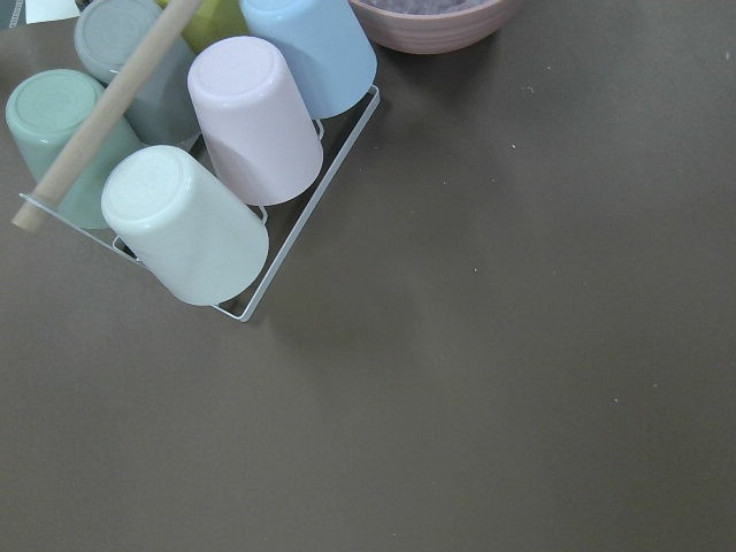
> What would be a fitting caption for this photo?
Pastel cups sit upside down in a wire rack on a dark surface, near a bowl.
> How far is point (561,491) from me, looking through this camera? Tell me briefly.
37.5 cm or so.
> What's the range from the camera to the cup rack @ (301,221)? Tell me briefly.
Maybe 44.1 cm.
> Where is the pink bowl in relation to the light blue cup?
The pink bowl is right next to the light blue cup.
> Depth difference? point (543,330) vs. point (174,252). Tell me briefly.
Close to 10.8 cm.
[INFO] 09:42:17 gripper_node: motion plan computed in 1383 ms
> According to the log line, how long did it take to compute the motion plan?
1383 ms
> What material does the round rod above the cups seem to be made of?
Wood
